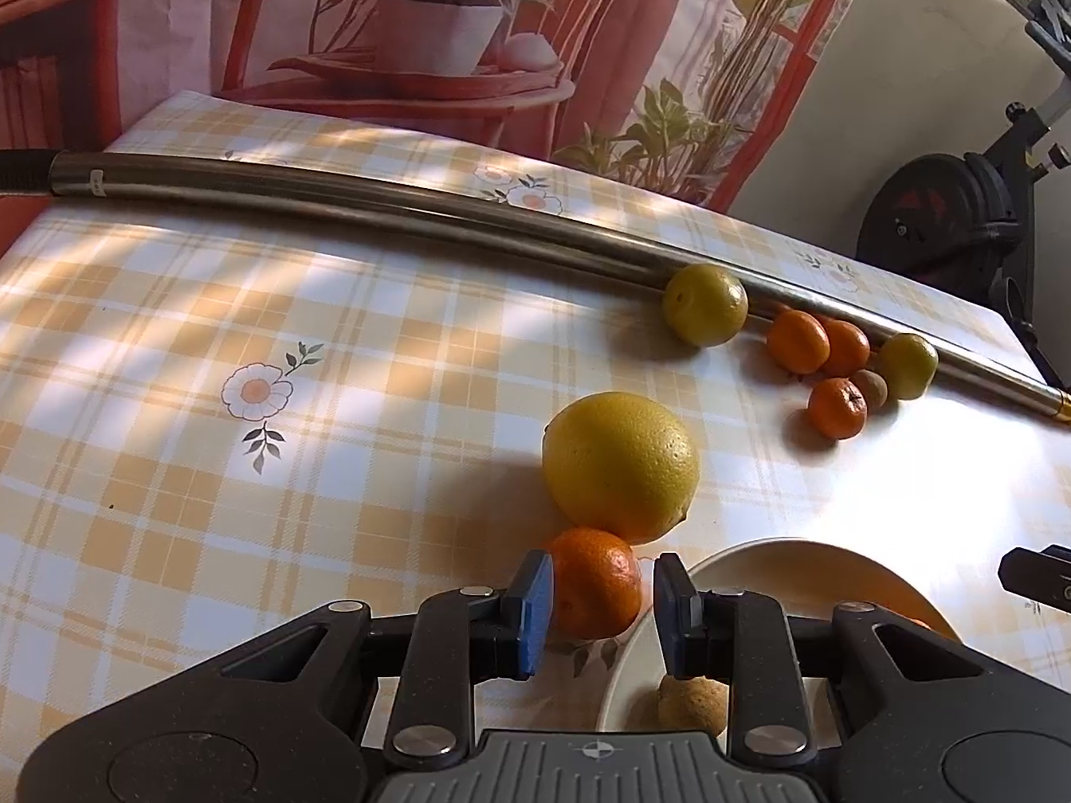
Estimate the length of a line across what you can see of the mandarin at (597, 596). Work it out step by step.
Actual span ≈ 3.8 cm
Opposite edges: (594, 529), (600, 639)
Apparent span = √((600 - 594)² + (639 - 529)²) = 110 px
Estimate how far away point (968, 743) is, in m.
0.052
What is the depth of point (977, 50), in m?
1.081
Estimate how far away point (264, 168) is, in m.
0.274
